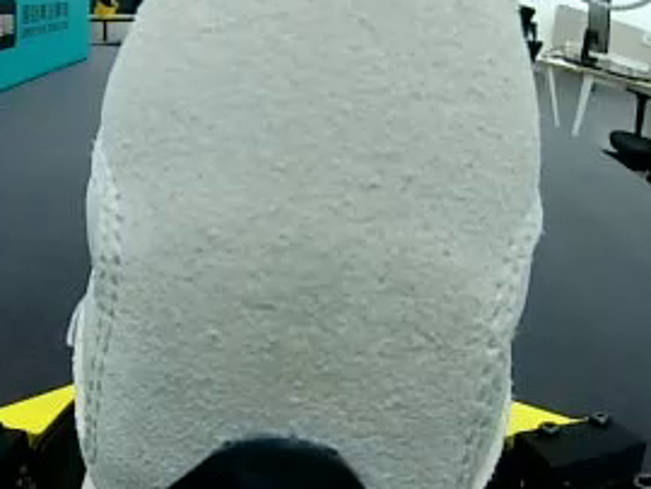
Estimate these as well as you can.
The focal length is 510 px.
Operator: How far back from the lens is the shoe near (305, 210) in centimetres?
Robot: 6 centimetres
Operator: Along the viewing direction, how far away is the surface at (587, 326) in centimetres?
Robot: 21 centimetres
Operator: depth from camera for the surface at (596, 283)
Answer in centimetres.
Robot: 24 centimetres
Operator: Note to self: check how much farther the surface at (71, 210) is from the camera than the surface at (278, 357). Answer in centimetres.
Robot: 19 centimetres
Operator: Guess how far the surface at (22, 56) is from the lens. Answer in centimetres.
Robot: 50 centimetres
